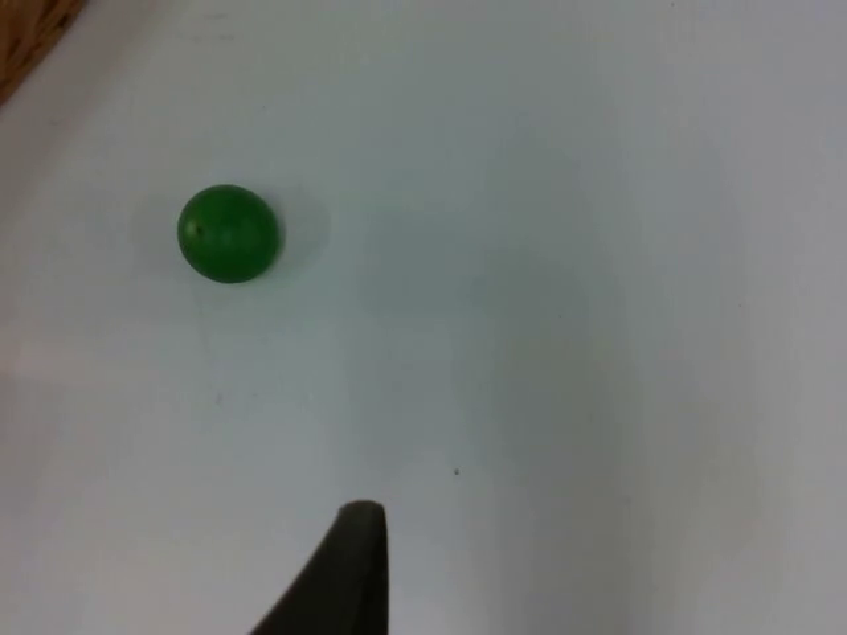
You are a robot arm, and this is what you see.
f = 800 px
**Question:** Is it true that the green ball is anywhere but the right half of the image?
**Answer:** Yes.

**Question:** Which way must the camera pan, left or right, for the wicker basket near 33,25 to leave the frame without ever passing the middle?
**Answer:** Right.

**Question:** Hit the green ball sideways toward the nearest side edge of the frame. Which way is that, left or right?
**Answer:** Left.

